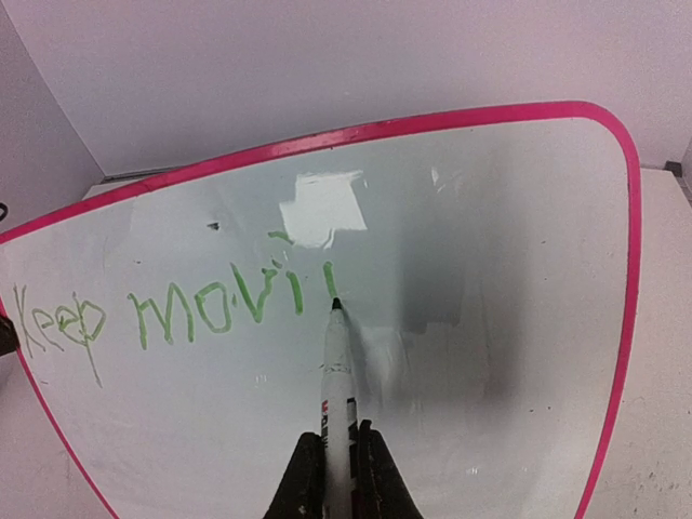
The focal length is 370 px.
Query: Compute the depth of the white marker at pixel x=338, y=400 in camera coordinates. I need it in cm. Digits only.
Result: 10.1
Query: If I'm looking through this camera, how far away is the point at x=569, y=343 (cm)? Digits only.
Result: 13.6
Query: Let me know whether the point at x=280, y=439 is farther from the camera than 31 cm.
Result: Nope.
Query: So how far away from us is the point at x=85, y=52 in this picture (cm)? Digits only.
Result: 49.9
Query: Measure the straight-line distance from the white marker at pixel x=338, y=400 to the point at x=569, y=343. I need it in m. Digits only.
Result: 0.105
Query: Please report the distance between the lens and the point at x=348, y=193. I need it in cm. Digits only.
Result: 13.1
